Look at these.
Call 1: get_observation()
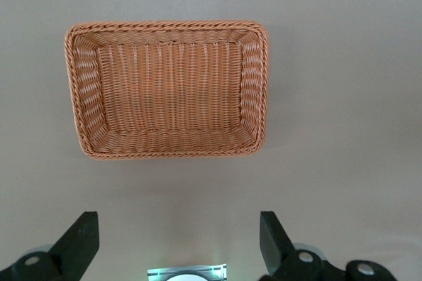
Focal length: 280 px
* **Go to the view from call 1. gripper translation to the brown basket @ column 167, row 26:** 4.0 centimetres to the left, then 18.1 centimetres up, then 30.7 centimetres forward.
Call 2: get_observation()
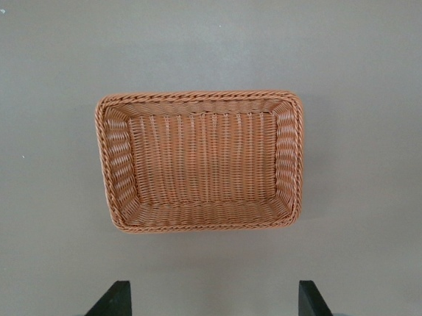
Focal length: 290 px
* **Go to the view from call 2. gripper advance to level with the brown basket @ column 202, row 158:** 39.0 centimetres.
